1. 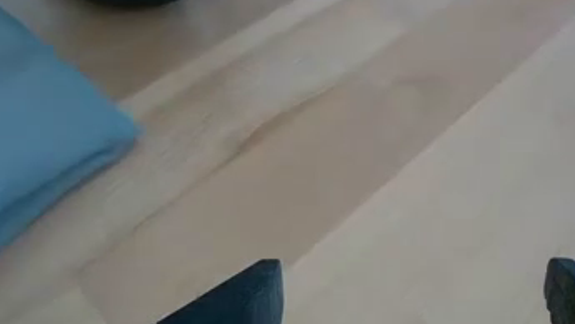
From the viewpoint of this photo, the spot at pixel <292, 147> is 23.3 cm away.
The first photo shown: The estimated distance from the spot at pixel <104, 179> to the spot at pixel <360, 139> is 10.7 cm.
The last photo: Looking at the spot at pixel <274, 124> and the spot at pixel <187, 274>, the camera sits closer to the spot at pixel <187, 274>.
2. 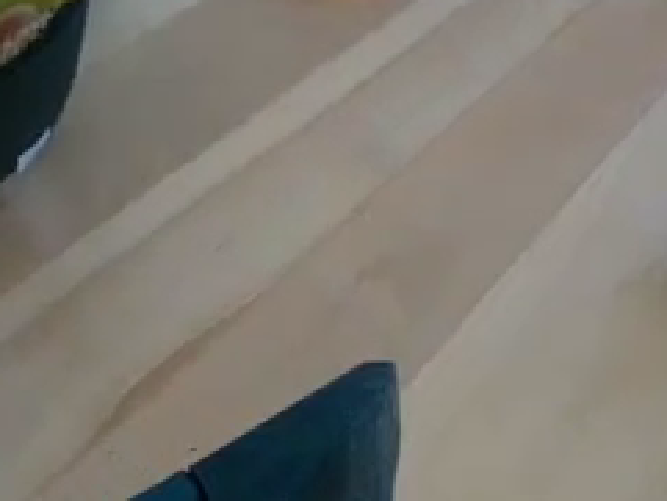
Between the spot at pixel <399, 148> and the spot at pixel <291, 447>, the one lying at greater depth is the spot at pixel <399, 148>.
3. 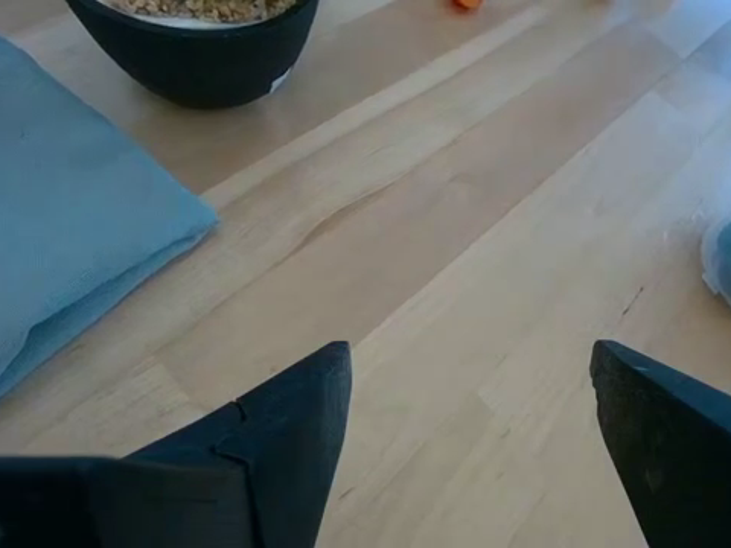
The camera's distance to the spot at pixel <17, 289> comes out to 17.8 cm.
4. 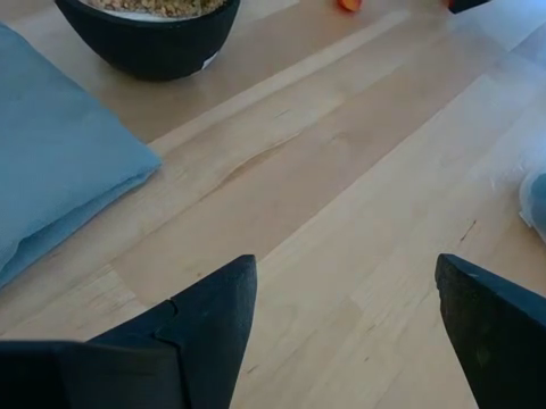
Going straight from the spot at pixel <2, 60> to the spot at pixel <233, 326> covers 21.2 cm.
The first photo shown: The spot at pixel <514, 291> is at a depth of 21.5 cm.
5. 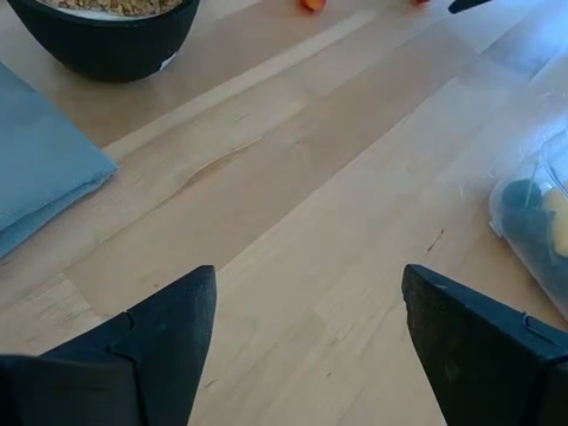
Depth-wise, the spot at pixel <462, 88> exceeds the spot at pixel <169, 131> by 10.8 cm.
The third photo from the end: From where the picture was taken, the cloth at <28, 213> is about 19.3 cm away.
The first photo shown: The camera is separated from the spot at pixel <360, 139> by 24.0 cm.
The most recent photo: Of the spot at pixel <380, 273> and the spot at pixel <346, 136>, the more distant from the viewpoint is the spot at pixel <346, 136>.
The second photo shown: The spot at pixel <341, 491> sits 8.9 cm from the camera.
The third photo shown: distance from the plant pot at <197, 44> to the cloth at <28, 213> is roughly 8.8 cm
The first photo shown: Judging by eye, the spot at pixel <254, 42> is 25.7 cm from the camera.
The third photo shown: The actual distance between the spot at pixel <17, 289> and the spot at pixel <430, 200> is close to 17.2 cm.
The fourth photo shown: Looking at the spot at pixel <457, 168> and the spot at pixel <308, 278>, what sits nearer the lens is the spot at pixel <308, 278>.
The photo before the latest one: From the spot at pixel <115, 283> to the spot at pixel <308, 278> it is 10.1 cm.
